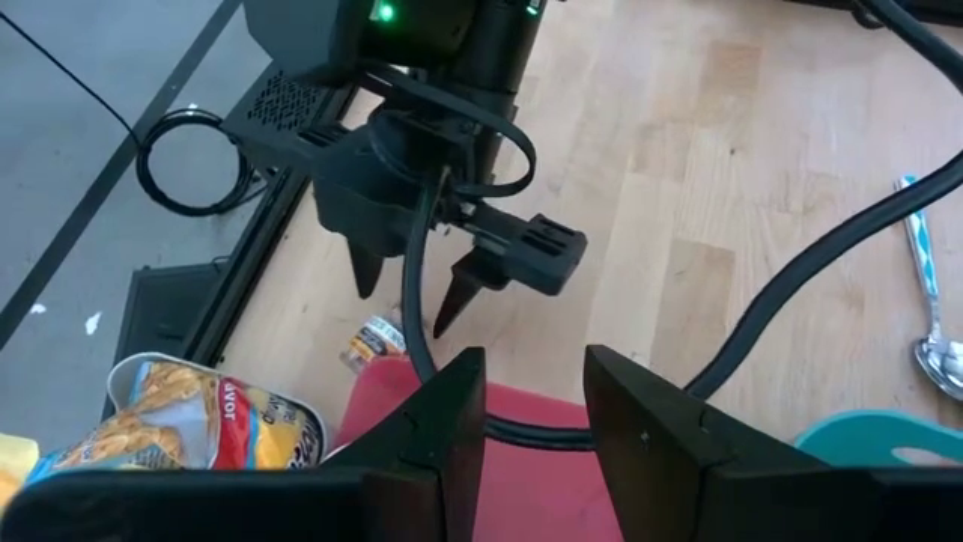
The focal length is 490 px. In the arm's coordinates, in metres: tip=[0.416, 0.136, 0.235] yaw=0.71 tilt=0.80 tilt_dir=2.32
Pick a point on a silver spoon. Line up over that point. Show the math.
Silver spoon: at (938, 353)
Spot straight below the gripper: (516, 462)
Offset right in the picture: about 0.288 m
Offset up in the picture: about 0.066 m
Picture right, in the arm's axes = (cos(yaw), sin(yaw)) = (cos(0.71), sin(0.71)) = (0.758, 0.652)
Picture up, in the arm's axes = (-sin(yaw), cos(yaw)) = (-0.652, 0.758)
Move = offset right * picture right + offset up * picture up = 0.288 * (0.758, 0.652) + 0.066 * (-0.652, 0.758) = (0.175, 0.238) m
New position = tip + move = (0.416, 0.136) + (0.175, 0.238) = (0.591, 0.374) m
Distance to move = sqrt(0.175^2 + 0.238^2) = 0.295 m
Lined up already (within 0.02 m)? 0.295 >= 0.02, so no
